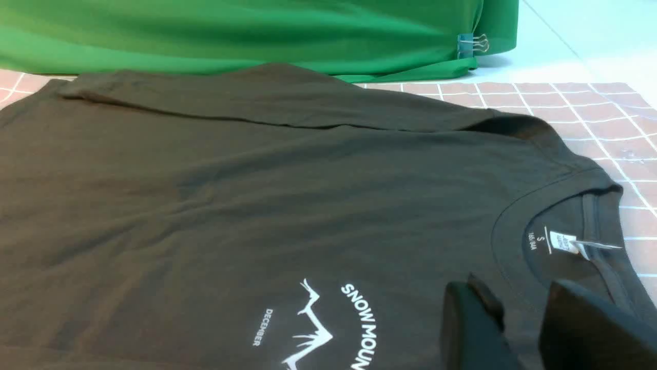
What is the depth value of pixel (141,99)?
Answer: Approximately 59.3 cm.
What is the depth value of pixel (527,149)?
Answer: Approximately 48.1 cm.
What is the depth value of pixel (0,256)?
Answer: Approximately 35.9 cm.
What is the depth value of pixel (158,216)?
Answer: Approximately 39.7 cm.
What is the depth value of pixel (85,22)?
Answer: Approximately 65.1 cm.
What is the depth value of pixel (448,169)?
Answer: Approximately 45.8 cm.
